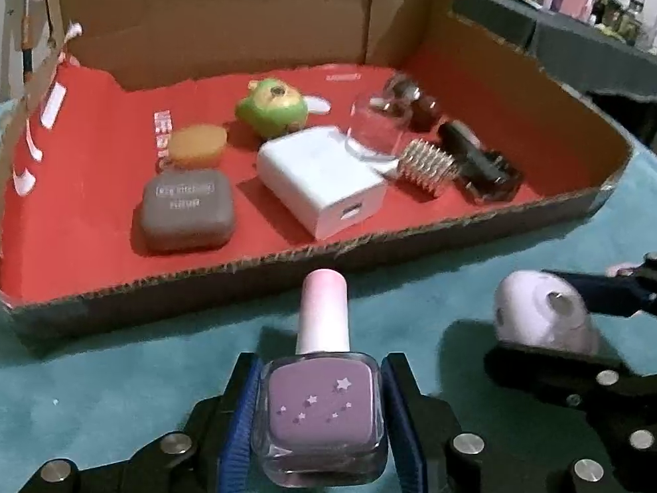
Of the grey case at (185, 211) and the polish bottle at (324, 414), the camera is farther from the grey case.
Width-wise, the polish bottle at (324, 414) comes in at 0.033 meters.
